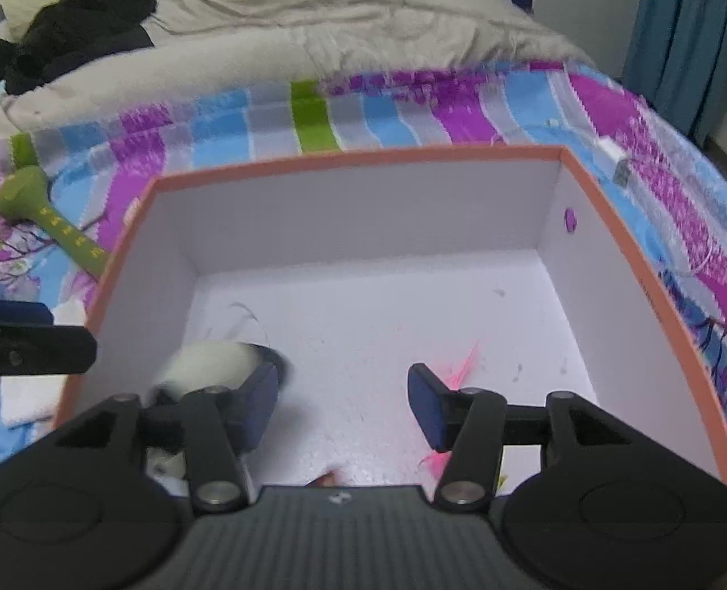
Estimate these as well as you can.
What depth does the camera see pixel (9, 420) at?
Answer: Approximately 0.262 meters.
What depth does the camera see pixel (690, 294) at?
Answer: Approximately 0.310 meters.
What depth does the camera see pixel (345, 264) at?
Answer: Approximately 0.378 meters.
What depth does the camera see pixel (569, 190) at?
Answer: Approximately 0.298 meters.
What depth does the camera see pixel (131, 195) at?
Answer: Approximately 0.448 meters.
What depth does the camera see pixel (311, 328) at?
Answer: Approximately 0.339 meters.
